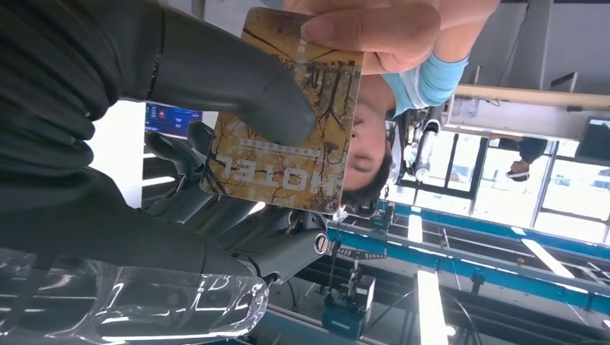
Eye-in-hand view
Q1. depth of the spot at pixel [232, 179]
Use centimeters. Round it. Format: JSON
A1. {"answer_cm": 12}

Q2. depth of the spot at pixel [237, 159]
Use centimeters. Round it. Format: JSON
A2. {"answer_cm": 12}

